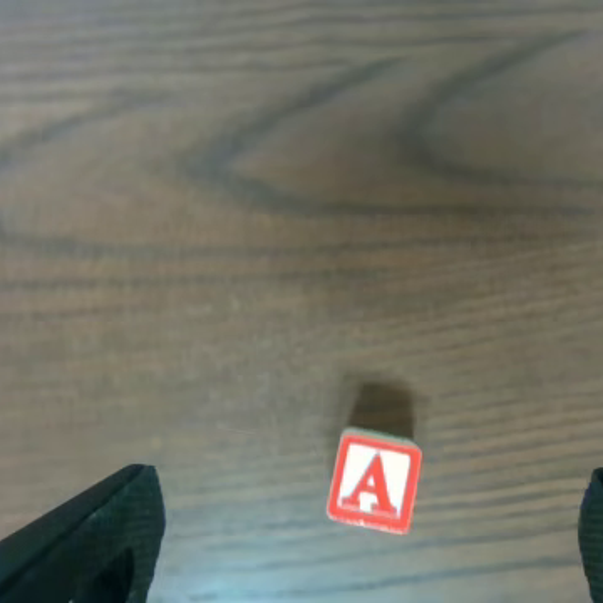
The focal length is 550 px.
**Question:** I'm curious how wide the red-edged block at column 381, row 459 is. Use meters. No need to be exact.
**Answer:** 0.03 meters or so.

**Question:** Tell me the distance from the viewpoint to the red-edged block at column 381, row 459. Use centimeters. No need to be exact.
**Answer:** The camera is 20 centimeters from the red-edged block at column 381, row 459.

